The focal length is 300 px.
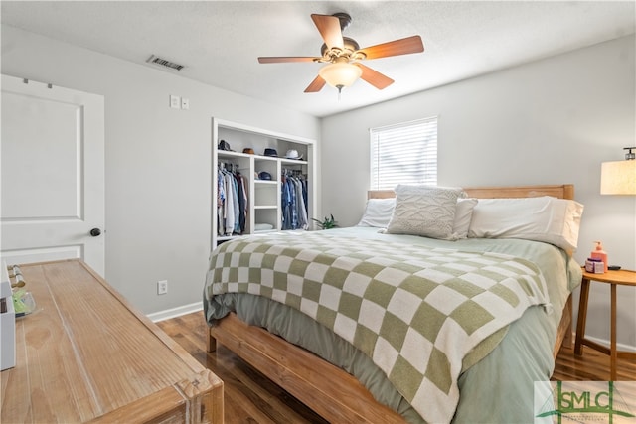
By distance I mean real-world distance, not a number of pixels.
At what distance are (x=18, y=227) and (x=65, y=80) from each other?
117 centimetres

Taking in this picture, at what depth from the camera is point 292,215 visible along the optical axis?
4.20 meters

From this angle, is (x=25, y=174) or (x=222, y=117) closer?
(x=25, y=174)

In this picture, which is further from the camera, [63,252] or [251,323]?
[63,252]

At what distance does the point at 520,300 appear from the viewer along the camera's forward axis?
110cm

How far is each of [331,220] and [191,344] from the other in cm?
237

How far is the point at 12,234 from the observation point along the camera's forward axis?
6.72 ft

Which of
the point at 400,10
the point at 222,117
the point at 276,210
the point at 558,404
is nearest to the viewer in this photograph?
the point at 558,404

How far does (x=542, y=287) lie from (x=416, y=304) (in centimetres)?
75

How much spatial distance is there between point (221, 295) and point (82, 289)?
107cm

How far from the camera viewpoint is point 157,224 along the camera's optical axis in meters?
2.81

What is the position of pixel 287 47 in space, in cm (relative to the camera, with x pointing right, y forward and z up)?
(-24, 239, 132)

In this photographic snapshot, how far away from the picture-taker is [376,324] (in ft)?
3.72

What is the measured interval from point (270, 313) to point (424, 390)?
0.90m

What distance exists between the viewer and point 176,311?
293cm

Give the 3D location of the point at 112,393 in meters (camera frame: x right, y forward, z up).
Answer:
(-0.31, 0.45, -0.27)

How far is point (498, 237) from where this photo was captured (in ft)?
7.34

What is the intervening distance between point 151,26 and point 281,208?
2.42 m

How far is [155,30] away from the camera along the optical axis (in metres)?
2.18

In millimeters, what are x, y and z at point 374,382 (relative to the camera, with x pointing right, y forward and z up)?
(211, 1126, -644)

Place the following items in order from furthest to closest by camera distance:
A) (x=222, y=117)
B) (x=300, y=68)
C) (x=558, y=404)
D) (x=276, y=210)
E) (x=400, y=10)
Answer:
(x=276, y=210) > (x=222, y=117) > (x=300, y=68) > (x=400, y=10) > (x=558, y=404)

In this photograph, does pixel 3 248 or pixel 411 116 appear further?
pixel 411 116

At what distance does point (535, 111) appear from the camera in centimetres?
263
